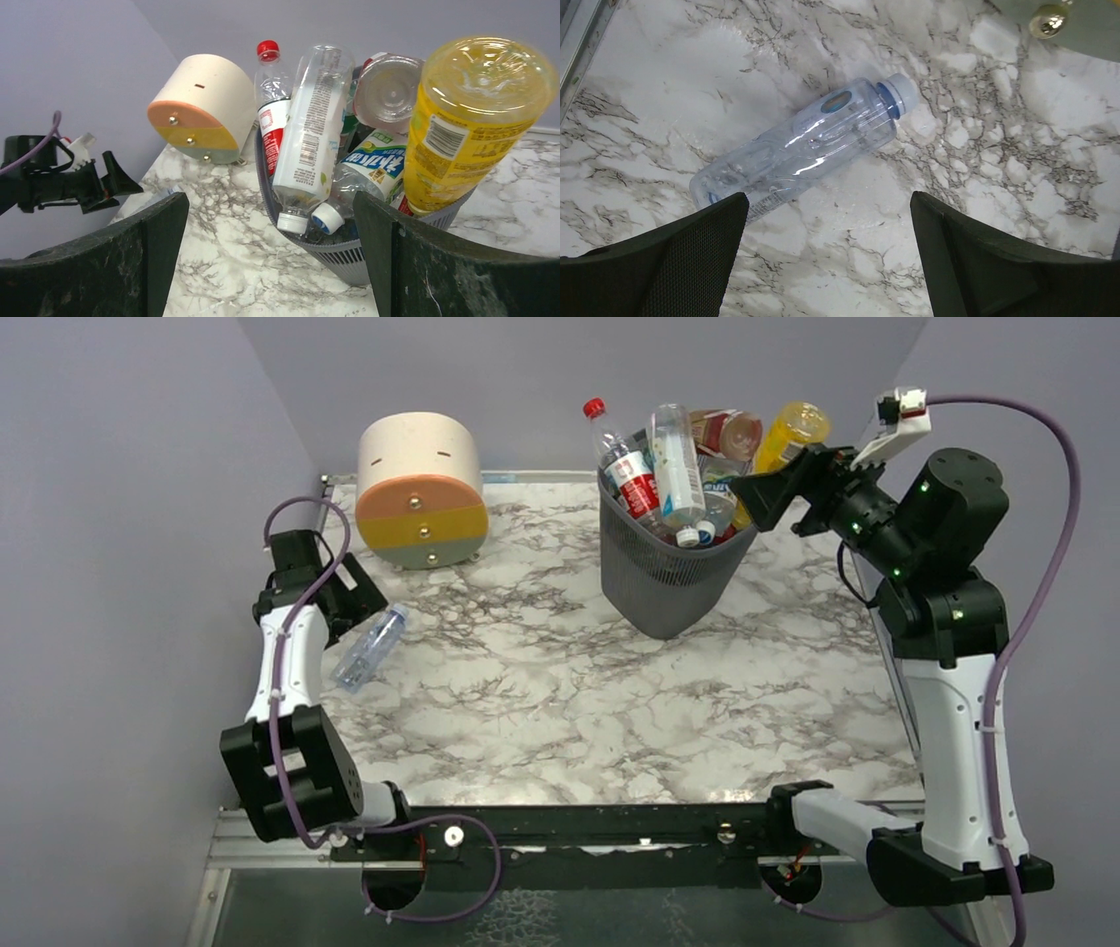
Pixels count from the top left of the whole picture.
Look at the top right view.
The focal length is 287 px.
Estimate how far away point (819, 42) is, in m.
0.231
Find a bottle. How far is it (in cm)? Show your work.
Location: (804, 148)
Edges: (790, 118), (824, 176)
Size in pixels = √((824 - 790)² + (176 - 118)²) = 67 px
Real size ≈ 5.2 cm
Depth = focal length × real size / size in pixels = 287 × 5.2 / 67 = 22.3 cm
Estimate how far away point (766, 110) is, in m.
0.237
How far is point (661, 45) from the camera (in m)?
0.207
